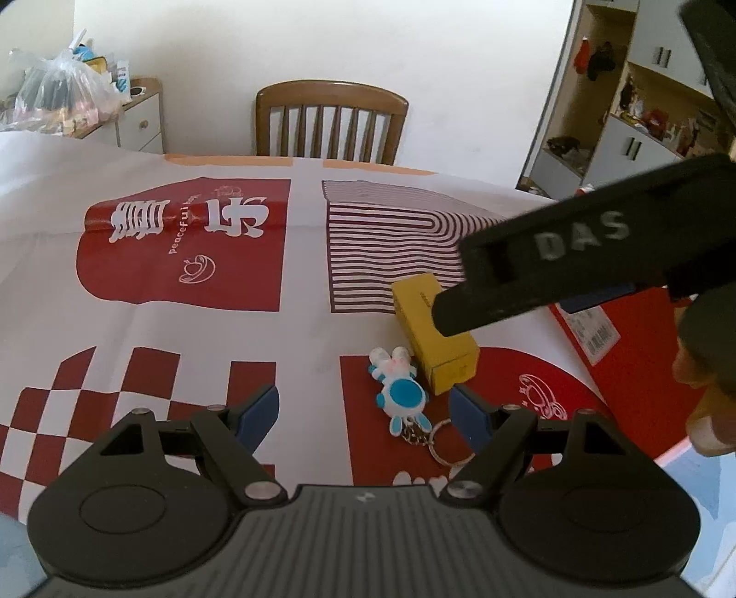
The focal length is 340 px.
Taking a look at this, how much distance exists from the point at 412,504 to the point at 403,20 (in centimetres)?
112.9

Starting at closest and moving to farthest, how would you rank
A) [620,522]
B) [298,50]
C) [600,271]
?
[620,522] → [600,271] → [298,50]

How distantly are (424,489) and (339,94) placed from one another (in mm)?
1055

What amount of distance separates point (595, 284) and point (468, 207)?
35.8 cm

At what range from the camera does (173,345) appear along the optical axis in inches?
7.64

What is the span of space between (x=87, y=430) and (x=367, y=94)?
1039 mm

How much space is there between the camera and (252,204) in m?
0.299

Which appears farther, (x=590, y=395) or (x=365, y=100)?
(x=365, y=100)

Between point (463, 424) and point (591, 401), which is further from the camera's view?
point (591, 401)

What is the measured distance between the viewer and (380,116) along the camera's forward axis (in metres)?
0.963

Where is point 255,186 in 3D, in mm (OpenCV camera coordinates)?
(-122, -135, 358)

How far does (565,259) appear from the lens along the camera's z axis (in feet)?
0.213

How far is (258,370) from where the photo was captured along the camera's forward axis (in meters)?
0.199

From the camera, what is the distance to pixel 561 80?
2058mm

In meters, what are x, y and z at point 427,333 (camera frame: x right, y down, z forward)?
(0.037, 0.016, 0.198)

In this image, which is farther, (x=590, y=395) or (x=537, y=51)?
(x=537, y=51)

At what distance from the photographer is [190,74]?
76.6cm

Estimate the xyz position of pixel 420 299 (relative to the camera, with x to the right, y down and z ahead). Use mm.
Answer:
(35, -4, 217)

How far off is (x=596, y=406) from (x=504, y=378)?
0.088 meters

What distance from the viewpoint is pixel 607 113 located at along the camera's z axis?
1692 millimetres

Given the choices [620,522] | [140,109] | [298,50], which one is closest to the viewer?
[620,522]

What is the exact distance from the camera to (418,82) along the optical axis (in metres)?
0.908

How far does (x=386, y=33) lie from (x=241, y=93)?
0.472 meters
